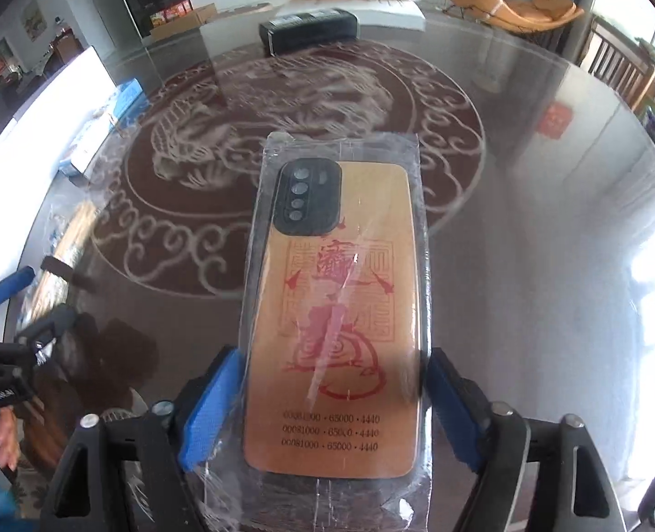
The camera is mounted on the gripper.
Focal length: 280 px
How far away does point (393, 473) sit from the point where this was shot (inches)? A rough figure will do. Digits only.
3
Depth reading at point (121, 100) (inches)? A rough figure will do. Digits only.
9
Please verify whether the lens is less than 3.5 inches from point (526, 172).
No
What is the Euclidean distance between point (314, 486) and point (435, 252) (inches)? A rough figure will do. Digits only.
4
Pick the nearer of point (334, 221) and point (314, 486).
point (314, 486)
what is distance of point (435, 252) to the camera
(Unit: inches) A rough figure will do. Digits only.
5
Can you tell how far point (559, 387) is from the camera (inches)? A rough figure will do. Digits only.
4
